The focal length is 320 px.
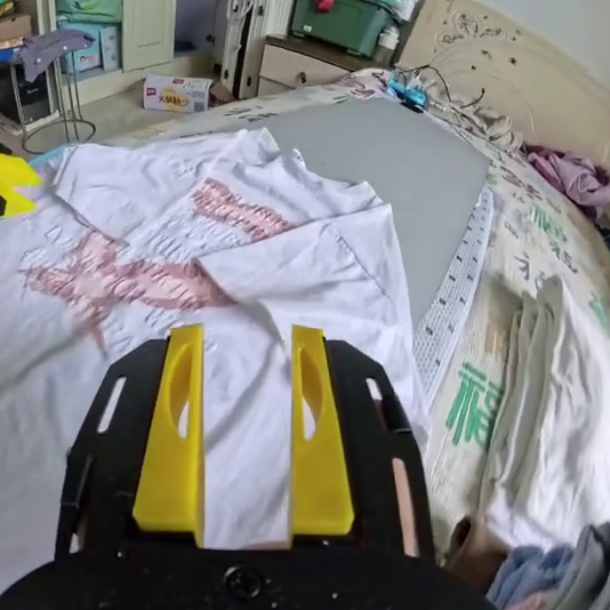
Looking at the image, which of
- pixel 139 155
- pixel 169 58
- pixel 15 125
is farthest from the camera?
pixel 169 58

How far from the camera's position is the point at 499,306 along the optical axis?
543 mm

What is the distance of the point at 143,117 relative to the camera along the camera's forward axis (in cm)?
173.7

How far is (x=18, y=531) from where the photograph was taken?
0.146m

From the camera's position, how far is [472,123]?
1383 millimetres

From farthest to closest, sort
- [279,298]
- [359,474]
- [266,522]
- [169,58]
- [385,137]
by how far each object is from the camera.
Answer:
[169,58] > [385,137] > [279,298] > [266,522] > [359,474]

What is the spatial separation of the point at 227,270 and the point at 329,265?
0.142 m

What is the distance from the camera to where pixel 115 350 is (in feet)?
0.894

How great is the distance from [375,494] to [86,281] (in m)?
0.362

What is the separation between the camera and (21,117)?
129.3 centimetres

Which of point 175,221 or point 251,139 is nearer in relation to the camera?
point 175,221

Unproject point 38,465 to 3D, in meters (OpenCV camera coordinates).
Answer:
(-0.220, 0.133, 0.186)

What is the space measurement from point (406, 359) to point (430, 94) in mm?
1624

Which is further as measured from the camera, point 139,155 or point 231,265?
point 139,155

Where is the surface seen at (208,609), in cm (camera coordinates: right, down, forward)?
(-1.3, 4.7, 3.4)

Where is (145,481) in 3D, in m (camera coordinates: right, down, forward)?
(-0.034, 0.038, 0.057)

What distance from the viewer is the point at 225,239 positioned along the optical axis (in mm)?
419

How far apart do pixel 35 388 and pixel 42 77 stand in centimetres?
226.0

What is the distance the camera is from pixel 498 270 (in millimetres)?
620

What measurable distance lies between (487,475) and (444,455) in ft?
0.224

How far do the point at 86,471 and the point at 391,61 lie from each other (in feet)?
7.788

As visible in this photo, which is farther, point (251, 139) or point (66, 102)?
point (66, 102)

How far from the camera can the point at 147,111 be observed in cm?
179.9
